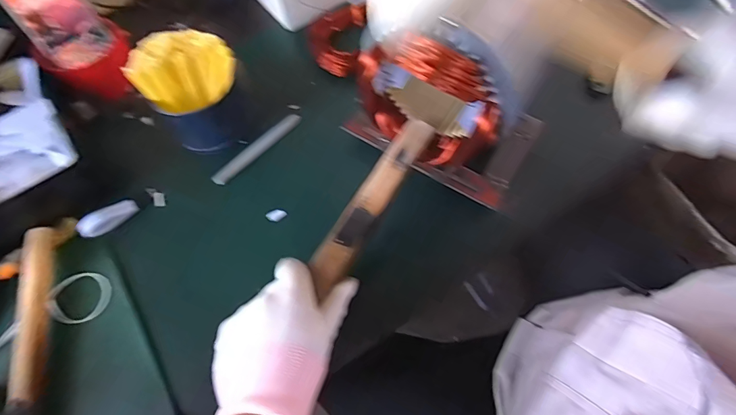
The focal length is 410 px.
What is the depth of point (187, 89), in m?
0.44
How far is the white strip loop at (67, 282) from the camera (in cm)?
42.9
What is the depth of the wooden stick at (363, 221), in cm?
38.3
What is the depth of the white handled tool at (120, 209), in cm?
47.3
